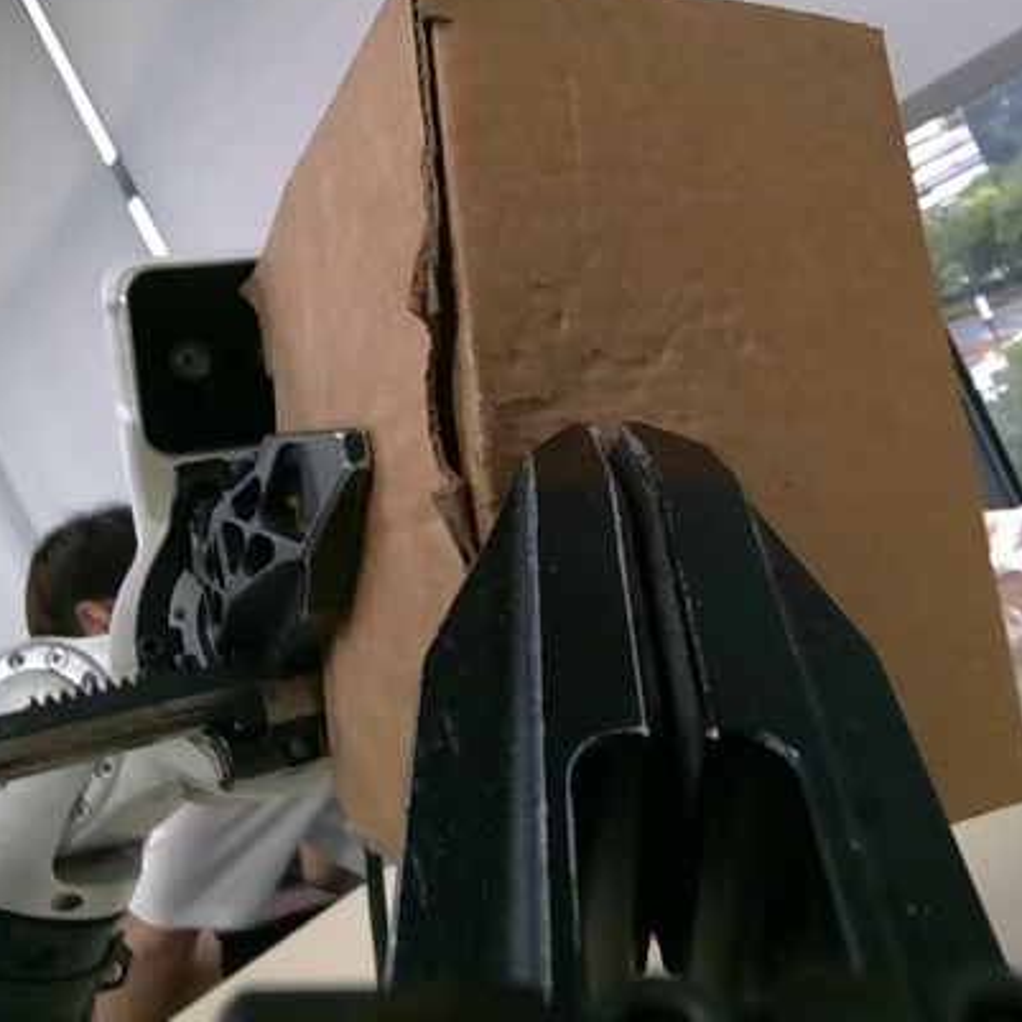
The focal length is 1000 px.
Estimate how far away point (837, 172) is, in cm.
12.5
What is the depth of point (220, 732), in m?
0.166
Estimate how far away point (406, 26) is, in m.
0.104
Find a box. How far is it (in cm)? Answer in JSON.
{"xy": [577, 200], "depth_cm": 10.9}
